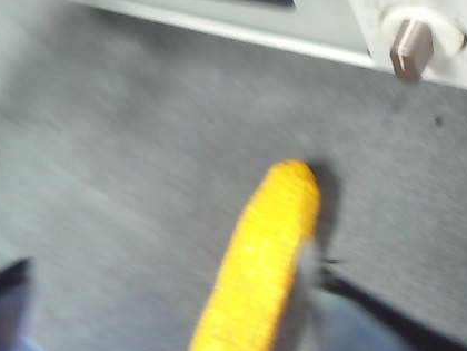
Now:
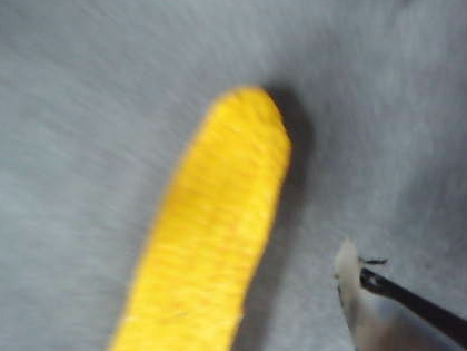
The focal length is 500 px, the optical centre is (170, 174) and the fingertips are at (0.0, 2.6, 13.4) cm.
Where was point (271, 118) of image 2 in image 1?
[305, 176]
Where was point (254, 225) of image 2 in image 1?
[291, 234]
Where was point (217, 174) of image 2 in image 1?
[270, 204]
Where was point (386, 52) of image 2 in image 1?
[383, 141]
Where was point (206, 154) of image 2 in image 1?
[264, 193]
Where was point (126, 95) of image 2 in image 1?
[225, 170]
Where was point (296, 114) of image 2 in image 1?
[327, 178]
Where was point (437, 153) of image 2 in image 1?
[416, 201]
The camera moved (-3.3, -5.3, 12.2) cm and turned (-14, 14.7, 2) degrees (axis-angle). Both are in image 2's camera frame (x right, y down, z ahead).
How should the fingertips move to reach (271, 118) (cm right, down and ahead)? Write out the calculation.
Match in image 1: (305, 176)
Lens distortion: small
With the camera's turn undone = (305, 176) rotated by (14, -14.7, -2) degrees = (173, 50)
Shift in x = 173 − 271 = -98 px
Pixels from centre = 173 − 170 = 3 px
Depth = (focal length × move right − pixels from centre × move ahead) / shift = (500 × (-3.3) − 3 × 12.2) / (-98) = (-1650 − 36.6) / (-98) = -1686.6 / (-98) = 17.2 cm
Right of the camera = (x − centre x) × depth / focal length = (271 − 170) × 17.2 / 500 = 3.5 cm
Down from the camera = (y − centre y) × depth / focal length = (118 − 174) × 17.2 / 500 = -1.9 cm
Offset = (right, down, depth) − fingertips = (3.5, -1.9, 17.2) − (0.0, 2.6, 13.4) = (3.5, -4.5, 3.8) cm
Between the fingers? no
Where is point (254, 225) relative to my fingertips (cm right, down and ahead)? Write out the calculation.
Match in image 1: (291, 234)
Lens distortion: small
With the camera's turn undone = (291, 234) rotated by (14, -14.7, -2) degrees = (160, 109)
Shift in y = 109 − 225 = -116 px
Pixels from centre = 109 − 174 = -65 px
Depth = (focal length × move down − pixels from centre × move ahead) / shift = (500 × (-5.3) − (-65) × 12.2) / (-116) = (-2650 − (-793)) / (-116) = -1857 / (-116) = 16.0 cm
Right of the camera = (x − centre x) × depth / focal length = (254 − 170) × 16.0 / 500 = 2.7 cm
Down from the camera = (y − centre y) × depth / focal length = (225 − 174) × 16.0 / 500 = 1.6 cm
Offset = (right, down, depth) − fingertips = (2.7, 1.6, 16.0) − (0.0, 2.6, 13.4) = (2.7, -1.0, 2.6) cm
Between the fingers? no
